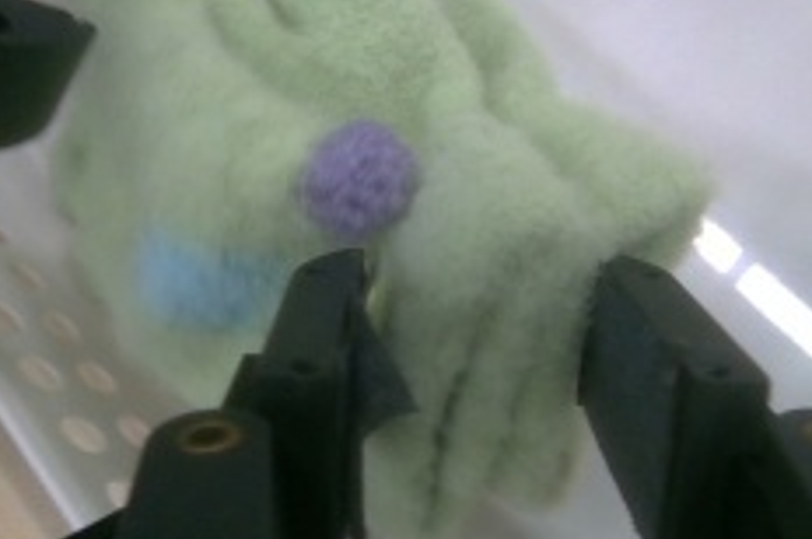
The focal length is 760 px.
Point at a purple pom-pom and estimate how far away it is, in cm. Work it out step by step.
Location: (358, 180)
Endpoints: (319, 142), (396, 219)
Apparent span = √((396 − 319)² + (219 − 142)²) = 109 px
Real span ≈ 1.4 cm
Distance = focal length × real span / apparent span = 760 × 1.4 / 109 = 9.8 cm
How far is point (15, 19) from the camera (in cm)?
8.0
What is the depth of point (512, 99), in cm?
11.7
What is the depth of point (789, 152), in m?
0.152
